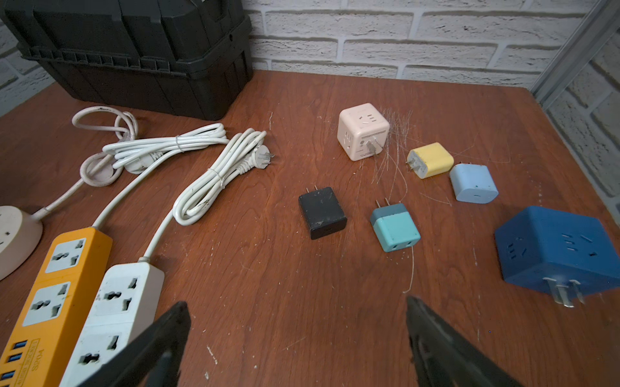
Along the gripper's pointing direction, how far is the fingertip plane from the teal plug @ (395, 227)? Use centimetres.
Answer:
about 15.0 cm
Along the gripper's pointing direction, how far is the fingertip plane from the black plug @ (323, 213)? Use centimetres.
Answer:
about 16.3 cm
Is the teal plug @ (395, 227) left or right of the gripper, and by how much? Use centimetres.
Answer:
right by 11.0 cm
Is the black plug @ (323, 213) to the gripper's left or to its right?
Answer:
right
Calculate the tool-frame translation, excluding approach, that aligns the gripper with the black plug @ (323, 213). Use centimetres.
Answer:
right by 2.5 cm / down by 5.4 cm
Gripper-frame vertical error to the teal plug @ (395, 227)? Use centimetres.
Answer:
down by 6.3 cm
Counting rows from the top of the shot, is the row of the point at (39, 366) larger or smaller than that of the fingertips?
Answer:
larger
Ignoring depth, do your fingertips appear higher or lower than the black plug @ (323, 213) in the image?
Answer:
lower
